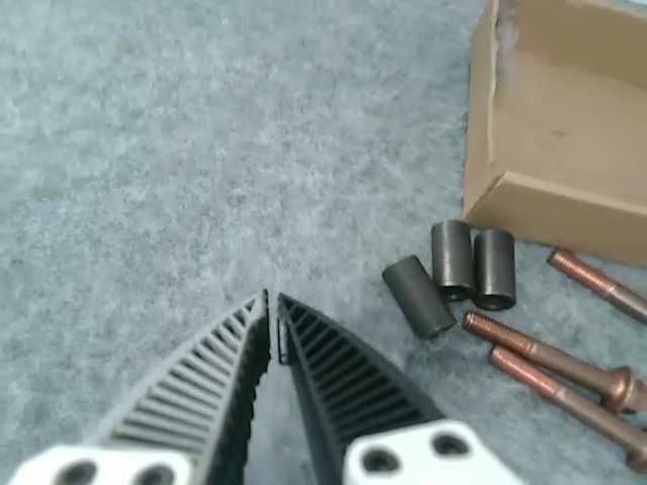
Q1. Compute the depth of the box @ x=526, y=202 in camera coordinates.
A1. ~0.193 m

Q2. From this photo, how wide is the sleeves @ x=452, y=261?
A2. ~0.017 m

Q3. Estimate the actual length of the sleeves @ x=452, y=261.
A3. ~0.034 m

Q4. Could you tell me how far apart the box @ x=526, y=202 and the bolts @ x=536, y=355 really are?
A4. ~0.062 m

